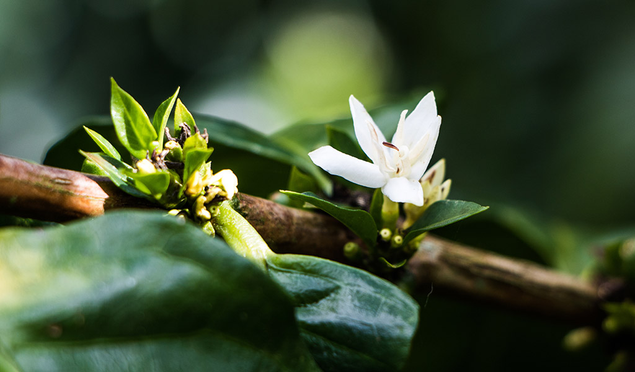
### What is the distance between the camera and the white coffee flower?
5.9 inches

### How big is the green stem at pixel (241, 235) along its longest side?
0.7 inches

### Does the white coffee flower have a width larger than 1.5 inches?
no

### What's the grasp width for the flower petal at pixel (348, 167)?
0.2 inches

